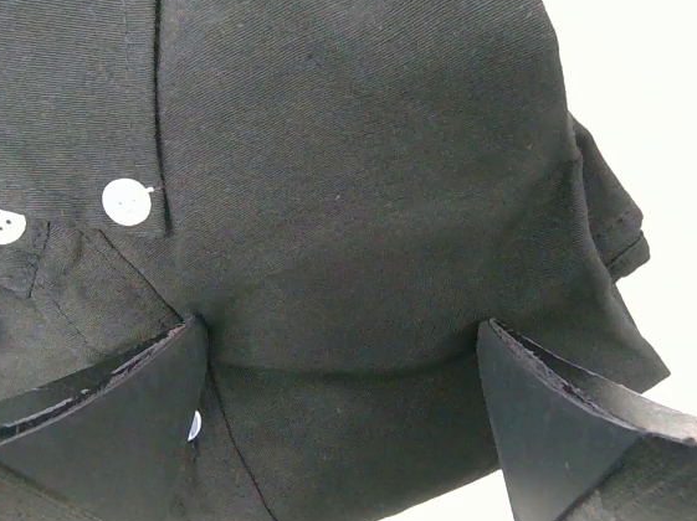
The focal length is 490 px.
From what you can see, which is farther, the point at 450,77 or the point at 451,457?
the point at 451,457

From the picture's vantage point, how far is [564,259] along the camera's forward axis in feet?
0.428

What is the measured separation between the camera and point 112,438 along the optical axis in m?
0.092

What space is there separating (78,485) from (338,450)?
2.90 inches

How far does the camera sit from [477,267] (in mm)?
130

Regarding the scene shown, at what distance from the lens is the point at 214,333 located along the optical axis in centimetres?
13.5

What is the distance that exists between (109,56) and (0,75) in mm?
26

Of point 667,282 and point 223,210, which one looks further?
point 667,282

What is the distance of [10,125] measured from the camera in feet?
0.384

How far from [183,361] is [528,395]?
0.280 ft

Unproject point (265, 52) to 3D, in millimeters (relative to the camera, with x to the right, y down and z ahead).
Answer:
(-19, -48, 113)

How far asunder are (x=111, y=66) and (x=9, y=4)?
0.087 ft

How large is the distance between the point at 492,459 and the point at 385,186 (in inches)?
3.34

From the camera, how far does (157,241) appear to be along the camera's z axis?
123 mm

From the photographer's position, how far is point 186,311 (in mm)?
132

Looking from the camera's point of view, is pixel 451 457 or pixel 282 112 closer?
pixel 282 112

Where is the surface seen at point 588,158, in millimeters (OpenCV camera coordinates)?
(66, -28, 133)

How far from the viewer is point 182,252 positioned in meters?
0.123

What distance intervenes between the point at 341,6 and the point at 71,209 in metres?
0.081

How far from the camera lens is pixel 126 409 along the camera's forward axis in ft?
0.318

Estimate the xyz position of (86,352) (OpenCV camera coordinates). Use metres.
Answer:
(-0.069, 0.025, 0.130)
